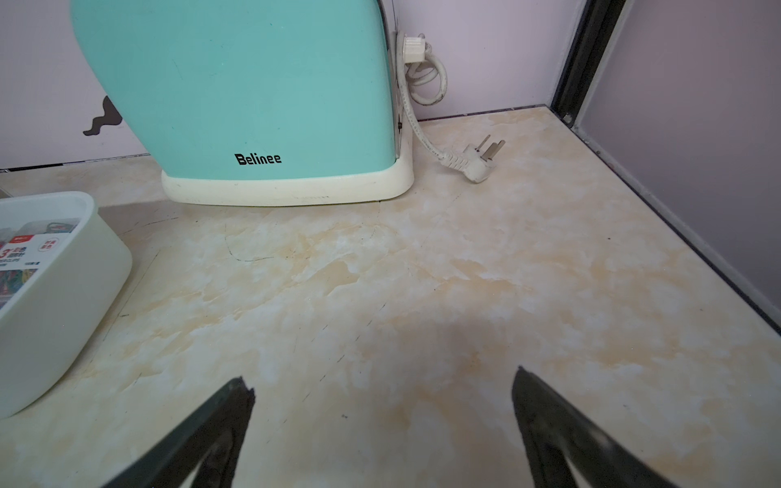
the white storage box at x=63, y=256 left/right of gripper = left
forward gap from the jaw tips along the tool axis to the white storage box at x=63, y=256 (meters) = 0.104
